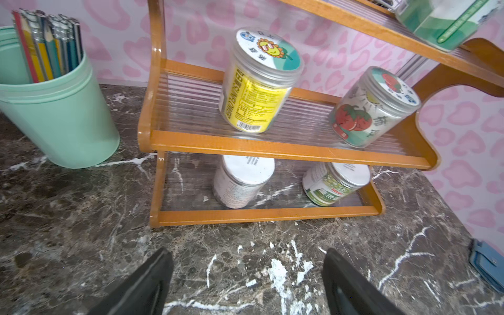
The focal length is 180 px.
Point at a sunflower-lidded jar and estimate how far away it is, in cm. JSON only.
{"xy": [263, 72], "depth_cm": 17.2}
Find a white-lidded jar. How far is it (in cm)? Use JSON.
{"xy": [244, 173], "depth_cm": 24.7}
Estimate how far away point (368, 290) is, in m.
0.066
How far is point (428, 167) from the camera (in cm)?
32.5
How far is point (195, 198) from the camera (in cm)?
32.4
